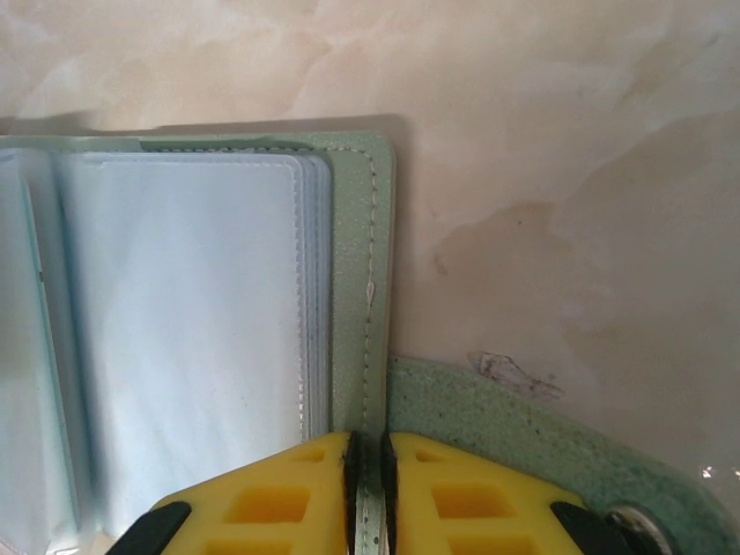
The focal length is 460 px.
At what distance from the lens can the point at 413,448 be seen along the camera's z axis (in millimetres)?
81

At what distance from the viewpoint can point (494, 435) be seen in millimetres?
81

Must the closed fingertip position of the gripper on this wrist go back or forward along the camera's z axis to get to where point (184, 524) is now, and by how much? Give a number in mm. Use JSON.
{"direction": "back", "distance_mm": 34}

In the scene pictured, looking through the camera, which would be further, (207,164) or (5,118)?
(5,118)

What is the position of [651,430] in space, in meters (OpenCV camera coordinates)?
(0.047, 0.025, 0.075)

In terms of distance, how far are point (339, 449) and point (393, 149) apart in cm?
5.4

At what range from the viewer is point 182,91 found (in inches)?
3.77

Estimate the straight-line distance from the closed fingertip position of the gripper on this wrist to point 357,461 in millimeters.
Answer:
5

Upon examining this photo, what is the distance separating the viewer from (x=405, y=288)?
0.086 metres

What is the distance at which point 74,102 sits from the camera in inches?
4.22

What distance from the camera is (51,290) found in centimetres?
10.6

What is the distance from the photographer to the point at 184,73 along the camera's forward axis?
0.095 m

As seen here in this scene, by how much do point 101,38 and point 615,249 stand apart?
0.377 feet

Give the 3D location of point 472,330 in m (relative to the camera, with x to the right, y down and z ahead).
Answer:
(0.018, 0.009, 0.082)

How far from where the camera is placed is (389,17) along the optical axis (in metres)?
0.078

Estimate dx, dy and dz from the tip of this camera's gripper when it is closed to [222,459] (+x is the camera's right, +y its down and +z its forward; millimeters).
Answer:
(-33, 4, 6)

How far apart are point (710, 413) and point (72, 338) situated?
13.1cm

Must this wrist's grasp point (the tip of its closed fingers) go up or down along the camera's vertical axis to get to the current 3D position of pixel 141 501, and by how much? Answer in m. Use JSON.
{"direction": "down", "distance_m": 0.019}

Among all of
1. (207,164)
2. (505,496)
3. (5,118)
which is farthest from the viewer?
(5,118)

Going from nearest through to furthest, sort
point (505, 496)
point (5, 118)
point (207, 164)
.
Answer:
1. point (505, 496)
2. point (207, 164)
3. point (5, 118)

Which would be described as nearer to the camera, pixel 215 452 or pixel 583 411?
pixel 583 411

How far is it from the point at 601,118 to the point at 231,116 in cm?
6.9

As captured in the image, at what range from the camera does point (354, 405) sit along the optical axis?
87 mm

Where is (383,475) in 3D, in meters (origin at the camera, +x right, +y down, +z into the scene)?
(0.002, 0.037, 0.086)

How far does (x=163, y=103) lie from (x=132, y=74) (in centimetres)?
1.1
